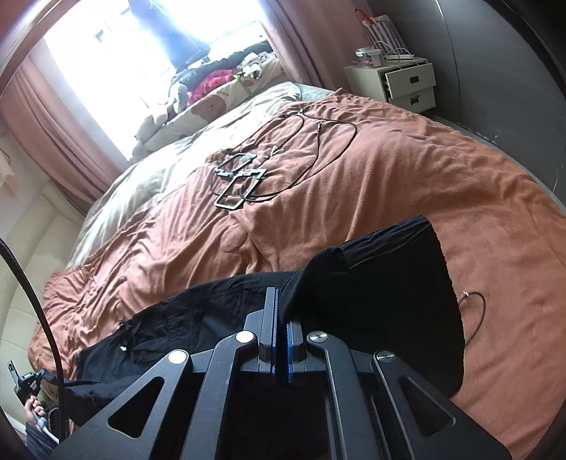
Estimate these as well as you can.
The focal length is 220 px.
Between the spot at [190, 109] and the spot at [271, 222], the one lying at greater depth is the spot at [190, 109].
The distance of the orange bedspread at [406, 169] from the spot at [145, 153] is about 144.0 centimetres.
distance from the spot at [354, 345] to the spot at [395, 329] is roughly 2.7 centimetres
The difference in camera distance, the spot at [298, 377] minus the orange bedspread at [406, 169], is -17.9 centimetres.
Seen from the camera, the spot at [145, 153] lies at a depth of 117.2 centimetres.
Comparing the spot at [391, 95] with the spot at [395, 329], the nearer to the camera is the spot at [395, 329].
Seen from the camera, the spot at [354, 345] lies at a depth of 11.6 centimetres.
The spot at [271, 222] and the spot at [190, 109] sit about 120.6 centimetres from each other.
